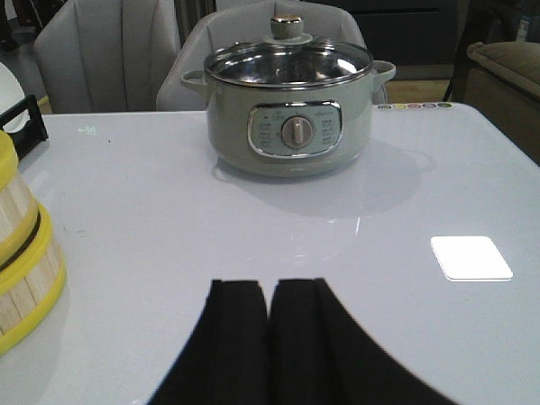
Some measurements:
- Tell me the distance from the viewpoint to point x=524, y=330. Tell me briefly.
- The depth of point x=524, y=330 is 0.391 metres.
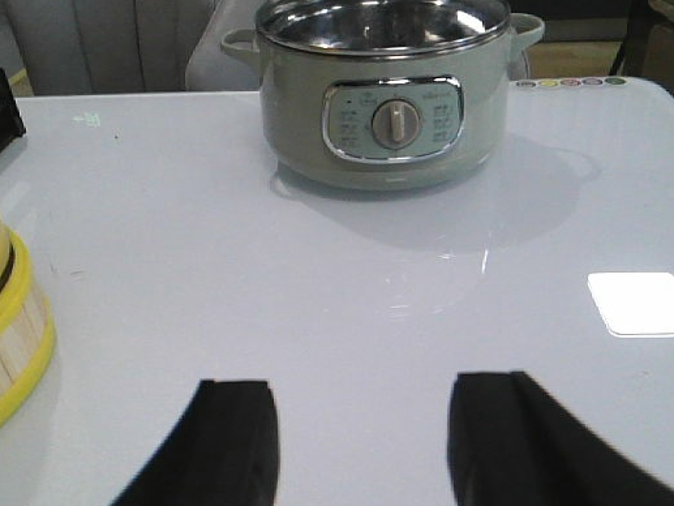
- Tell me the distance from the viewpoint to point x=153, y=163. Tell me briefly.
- The depth of point x=153, y=163 is 0.684 metres.
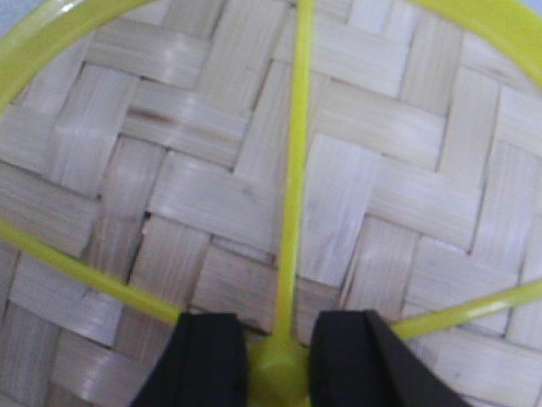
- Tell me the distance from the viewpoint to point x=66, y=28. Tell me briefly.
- The depth of point x=66, y=28 is 0.143 metres.
